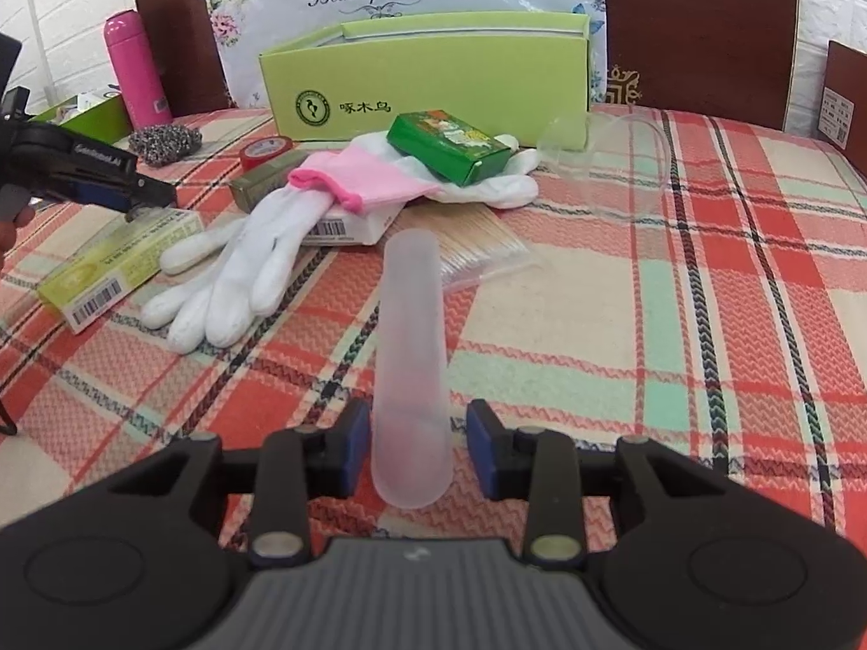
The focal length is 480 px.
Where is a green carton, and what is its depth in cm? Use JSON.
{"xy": [445, 146], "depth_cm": 27.6}
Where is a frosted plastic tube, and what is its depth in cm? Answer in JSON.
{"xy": [411, 352], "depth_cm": 15.5}
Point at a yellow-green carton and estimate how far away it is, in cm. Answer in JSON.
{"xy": [115, 262], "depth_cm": 25.7}
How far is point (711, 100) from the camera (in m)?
0.391
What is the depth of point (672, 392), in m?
0.168
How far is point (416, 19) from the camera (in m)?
0.447
